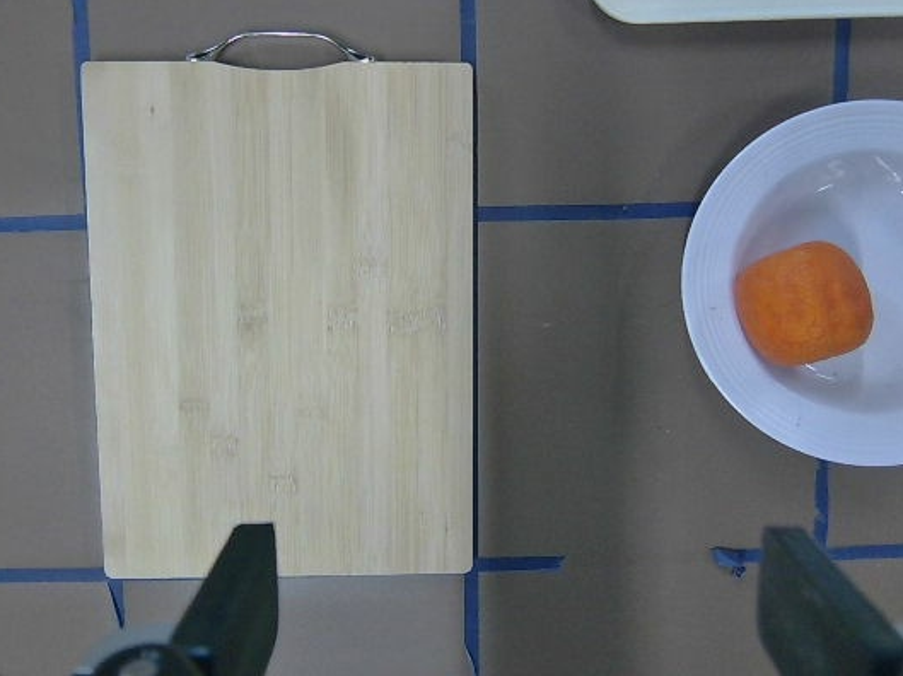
What planar move lines the claw up with the orange at 804,296, no forward motion in mm?
=> 208 mm right; 2 mm up.
Find: distance between gripper tips and the white round plate at 883,180. In mm, please.
=> 441 mm.
200 mm forward along the gripper axis — would that still leave it short of the orange at 804,296?
=> Yep.
